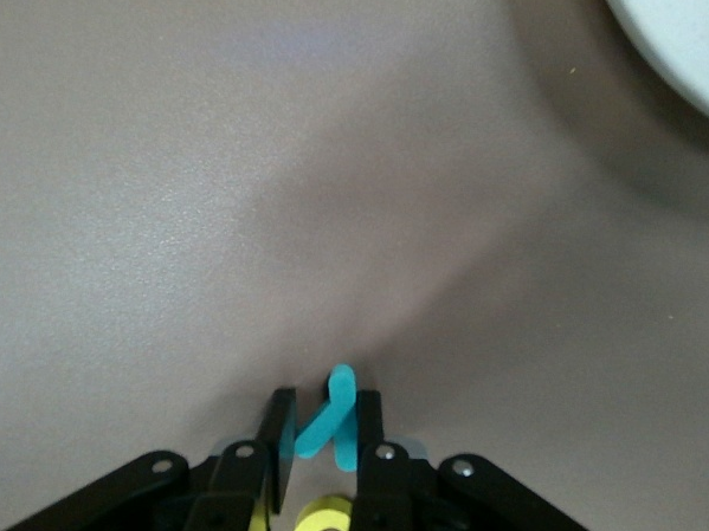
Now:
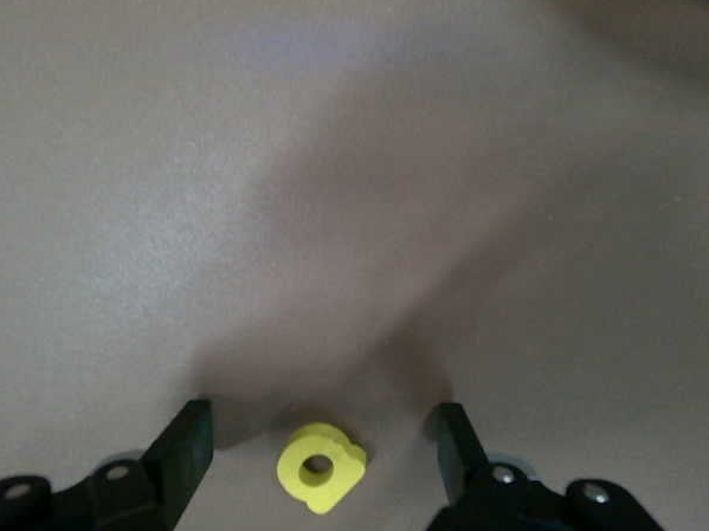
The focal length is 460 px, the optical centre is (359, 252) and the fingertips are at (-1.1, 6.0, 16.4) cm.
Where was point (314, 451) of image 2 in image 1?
[327, 524]
